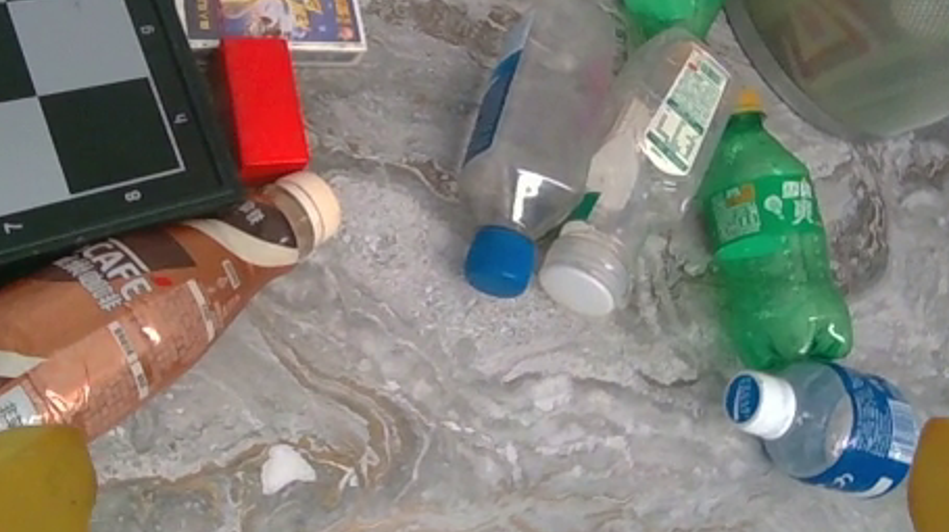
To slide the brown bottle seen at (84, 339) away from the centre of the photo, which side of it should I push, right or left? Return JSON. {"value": "right"}
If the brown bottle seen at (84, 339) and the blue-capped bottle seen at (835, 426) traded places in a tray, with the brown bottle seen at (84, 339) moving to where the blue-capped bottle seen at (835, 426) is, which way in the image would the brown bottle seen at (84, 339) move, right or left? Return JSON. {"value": "right"}
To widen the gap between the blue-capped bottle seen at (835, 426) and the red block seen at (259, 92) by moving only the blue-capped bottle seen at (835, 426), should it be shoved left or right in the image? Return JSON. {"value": "right"}
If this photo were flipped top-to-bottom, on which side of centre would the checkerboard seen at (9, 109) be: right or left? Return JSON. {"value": "left"}
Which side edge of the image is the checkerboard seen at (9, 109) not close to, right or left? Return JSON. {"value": "right"}
